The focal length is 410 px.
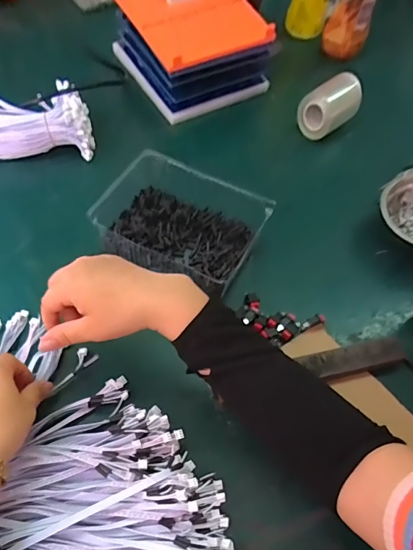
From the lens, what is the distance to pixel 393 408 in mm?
447

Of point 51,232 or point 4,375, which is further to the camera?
point 51,232

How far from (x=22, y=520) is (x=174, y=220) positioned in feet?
1.33

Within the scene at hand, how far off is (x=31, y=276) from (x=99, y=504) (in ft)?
1.00

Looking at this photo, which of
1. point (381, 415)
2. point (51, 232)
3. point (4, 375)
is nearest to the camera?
point (4, 375)

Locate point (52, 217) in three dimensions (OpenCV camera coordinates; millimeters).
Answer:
(-216, -66, 598)

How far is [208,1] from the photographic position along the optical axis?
76.6cm

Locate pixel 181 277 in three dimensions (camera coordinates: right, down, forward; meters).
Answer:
(-0.024, 0.009, 0.377)

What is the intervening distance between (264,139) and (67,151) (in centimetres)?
30.2

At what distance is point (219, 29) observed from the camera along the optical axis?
0.73m

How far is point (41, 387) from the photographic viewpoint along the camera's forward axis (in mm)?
386

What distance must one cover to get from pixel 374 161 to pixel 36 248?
0.51m

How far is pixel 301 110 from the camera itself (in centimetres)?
73.0

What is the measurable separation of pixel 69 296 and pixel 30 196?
0.33m

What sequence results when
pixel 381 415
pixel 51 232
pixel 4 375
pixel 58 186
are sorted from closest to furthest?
pixel 4 375 → pixel 381 415 → pixel 51 232 → pixel 58 186

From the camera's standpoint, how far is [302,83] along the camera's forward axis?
87.4cm

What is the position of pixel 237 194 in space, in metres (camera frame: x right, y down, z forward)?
(0.030, -0.079, 0.558)

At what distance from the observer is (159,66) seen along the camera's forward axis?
2.341 ft

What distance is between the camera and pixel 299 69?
0.89m

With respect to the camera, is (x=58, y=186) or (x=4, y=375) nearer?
(x=4, y=375)

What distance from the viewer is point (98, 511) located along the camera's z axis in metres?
0.31

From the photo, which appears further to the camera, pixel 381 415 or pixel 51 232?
pixel 51 232

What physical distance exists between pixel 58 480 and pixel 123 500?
0.07 meters
